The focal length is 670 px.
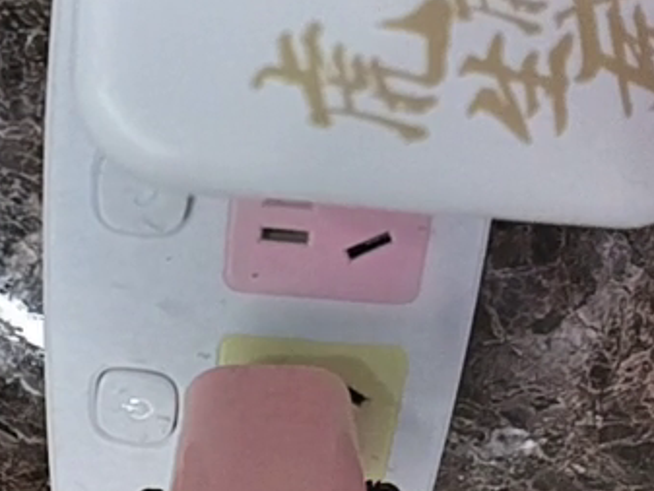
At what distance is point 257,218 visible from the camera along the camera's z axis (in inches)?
4.28

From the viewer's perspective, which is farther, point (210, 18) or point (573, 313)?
point (573, 313)

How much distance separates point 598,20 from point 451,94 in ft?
0.044

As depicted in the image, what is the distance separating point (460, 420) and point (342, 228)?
0.073 m

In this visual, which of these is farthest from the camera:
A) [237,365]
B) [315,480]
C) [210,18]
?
[237,365]

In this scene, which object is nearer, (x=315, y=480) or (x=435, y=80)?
(x=435, y=80)

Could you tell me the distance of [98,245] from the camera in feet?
0.356

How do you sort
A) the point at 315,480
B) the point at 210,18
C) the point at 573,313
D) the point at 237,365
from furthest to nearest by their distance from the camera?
the point at 573,313 → the point at 237,365 → the point at 315,480 → the point at 210,18

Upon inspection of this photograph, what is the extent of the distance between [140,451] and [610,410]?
118mm

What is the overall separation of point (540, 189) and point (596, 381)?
0.415ft

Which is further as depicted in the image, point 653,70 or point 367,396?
point 367,396

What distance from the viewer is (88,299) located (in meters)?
0.111

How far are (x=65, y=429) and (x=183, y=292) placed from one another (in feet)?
0.129

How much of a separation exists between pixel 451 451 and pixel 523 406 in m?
0.021

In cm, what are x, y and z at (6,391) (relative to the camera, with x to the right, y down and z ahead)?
(-7.7, 3.7, 14.7)

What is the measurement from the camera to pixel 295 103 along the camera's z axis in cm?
4.7

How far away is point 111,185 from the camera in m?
0.105

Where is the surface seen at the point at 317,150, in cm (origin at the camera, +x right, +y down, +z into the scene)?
(-0.1, -0.7, 4.9)

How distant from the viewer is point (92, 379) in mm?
116

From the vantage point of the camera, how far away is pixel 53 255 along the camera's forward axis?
0.109 meters

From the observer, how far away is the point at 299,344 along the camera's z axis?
0.117 meters

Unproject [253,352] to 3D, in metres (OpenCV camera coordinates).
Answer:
(-0.013, 0.019, 0.117)

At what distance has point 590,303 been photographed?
0.153 m
